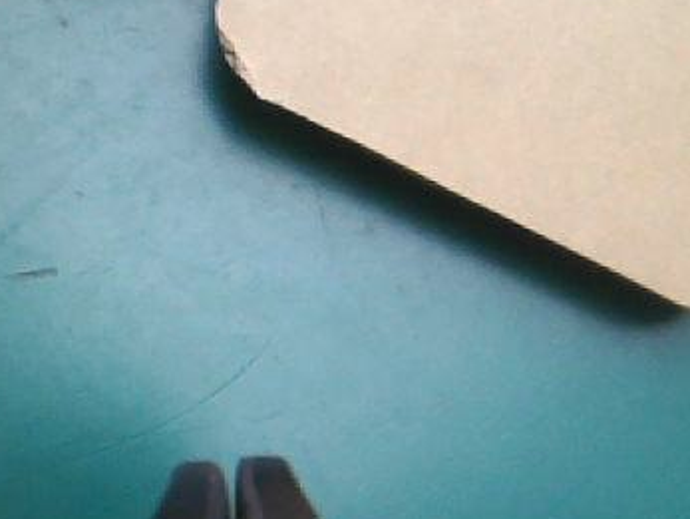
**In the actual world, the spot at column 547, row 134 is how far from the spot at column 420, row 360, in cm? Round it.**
5 centimeters

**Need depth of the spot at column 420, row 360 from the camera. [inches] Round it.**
8 inches

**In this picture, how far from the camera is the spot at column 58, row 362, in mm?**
184 millimeters

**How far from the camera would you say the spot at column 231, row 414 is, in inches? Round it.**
7 inches

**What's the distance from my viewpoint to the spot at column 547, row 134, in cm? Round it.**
21 centimeters

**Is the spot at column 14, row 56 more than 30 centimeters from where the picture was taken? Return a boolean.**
false

